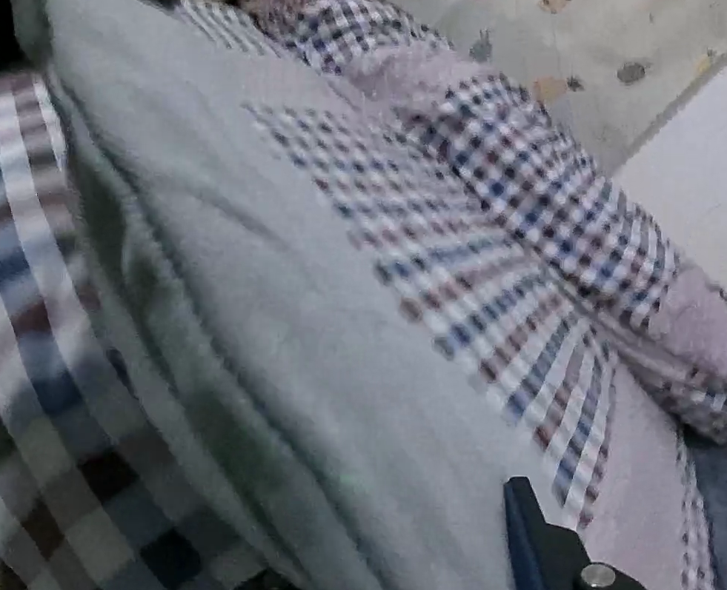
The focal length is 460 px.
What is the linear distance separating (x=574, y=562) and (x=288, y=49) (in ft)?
3.814

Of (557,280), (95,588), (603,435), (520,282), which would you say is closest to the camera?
(95,588)

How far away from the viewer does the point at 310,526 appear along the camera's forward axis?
0.072 meters

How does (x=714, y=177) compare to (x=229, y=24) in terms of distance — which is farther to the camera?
(x=714, y=177)

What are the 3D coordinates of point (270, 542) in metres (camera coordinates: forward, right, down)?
(0.076, -0.019, 0.046)

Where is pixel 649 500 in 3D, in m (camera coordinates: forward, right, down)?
(0.536, 0.424, 0.300)

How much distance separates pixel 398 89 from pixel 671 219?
903 millimetres

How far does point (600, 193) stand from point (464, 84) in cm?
40.4

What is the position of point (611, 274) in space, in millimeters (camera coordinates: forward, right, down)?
(866, 517, -58)

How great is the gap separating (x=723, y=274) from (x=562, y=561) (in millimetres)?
1481

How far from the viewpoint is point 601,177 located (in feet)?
3.498

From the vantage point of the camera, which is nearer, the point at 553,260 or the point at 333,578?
the point at 333,578

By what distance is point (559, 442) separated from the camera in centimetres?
48.4

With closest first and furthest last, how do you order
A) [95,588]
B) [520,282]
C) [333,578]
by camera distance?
1. [333,578]
2. [95,588]
3. [520,282]

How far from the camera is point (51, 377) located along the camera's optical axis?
19.7cm

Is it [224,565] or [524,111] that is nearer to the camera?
[224,565]

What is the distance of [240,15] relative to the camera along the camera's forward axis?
0.990m

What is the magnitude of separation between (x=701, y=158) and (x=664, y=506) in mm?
1087

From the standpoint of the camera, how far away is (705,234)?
1111 mm

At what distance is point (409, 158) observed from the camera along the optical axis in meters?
0.888

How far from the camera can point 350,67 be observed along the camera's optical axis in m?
0.999

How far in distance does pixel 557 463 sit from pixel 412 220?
39.0cm

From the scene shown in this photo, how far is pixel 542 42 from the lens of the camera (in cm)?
126.5
